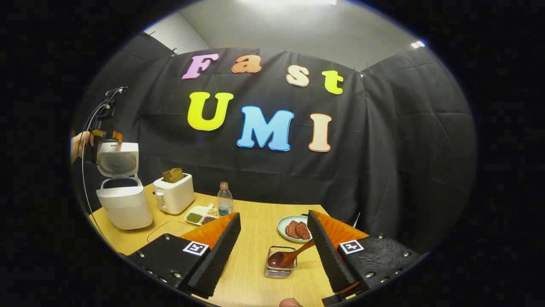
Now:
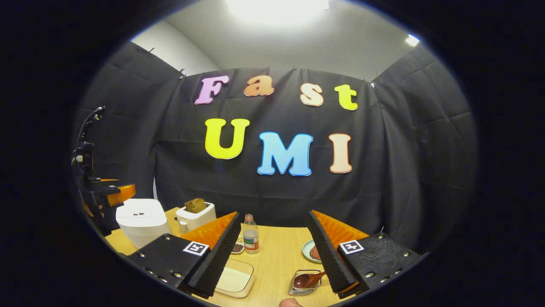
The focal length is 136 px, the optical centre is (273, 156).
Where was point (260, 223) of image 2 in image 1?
[237, 197]
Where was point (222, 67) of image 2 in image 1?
[214, 47]
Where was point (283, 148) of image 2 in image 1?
[264, 122]
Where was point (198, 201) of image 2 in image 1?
[175, 171]
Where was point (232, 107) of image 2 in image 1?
[218, 82]
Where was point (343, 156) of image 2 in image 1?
[323, 135]
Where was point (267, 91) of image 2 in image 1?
[254, 69]
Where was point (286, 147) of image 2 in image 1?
[267, 122]
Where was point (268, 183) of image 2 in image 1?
[247, 156]
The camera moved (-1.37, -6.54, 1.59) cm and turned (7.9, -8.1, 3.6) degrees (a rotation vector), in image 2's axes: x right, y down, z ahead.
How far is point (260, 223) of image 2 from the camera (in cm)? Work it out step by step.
Match in image 1: (237, 197)
Lens distortion: too large to triangulate
Depth by eye ≈ 82.1 cm
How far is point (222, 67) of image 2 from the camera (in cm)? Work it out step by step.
Match in image 1: (214, 47)
Lens distortion: too large to triangulate
Depth by eye ≈ 227.9 cm
